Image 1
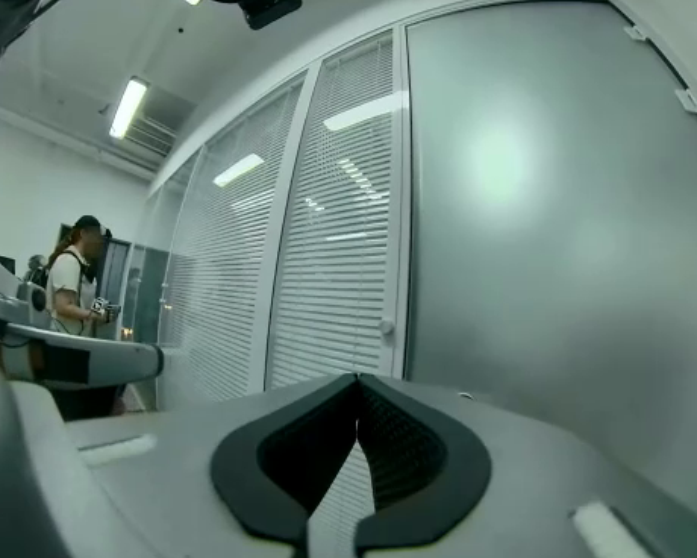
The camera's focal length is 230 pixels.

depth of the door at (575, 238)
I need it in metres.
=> about 0.289 metres
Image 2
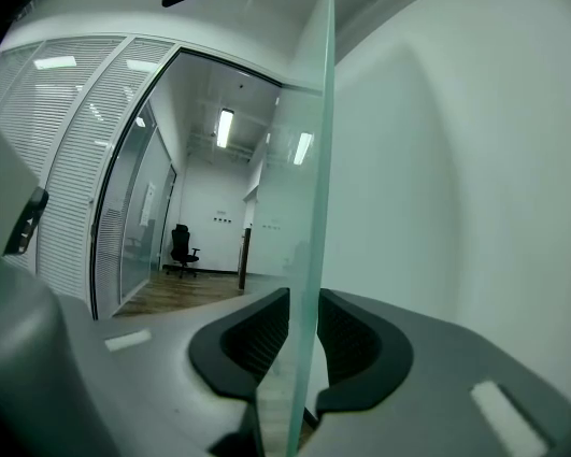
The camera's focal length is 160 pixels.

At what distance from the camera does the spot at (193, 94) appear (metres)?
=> about 2.188 metres
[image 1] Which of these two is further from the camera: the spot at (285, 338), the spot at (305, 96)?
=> the spot at (305, 96)
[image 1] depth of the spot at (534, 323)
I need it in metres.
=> about 0.318 metres
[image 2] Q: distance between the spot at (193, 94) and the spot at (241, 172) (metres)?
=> about 2.057 metres
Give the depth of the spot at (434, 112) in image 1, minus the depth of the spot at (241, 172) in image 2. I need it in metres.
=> -3.448 metres
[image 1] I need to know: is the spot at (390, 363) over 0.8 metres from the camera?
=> nope
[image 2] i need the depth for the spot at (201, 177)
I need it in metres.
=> about 3.585 metres
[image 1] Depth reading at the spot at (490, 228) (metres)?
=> about 0.381 metres
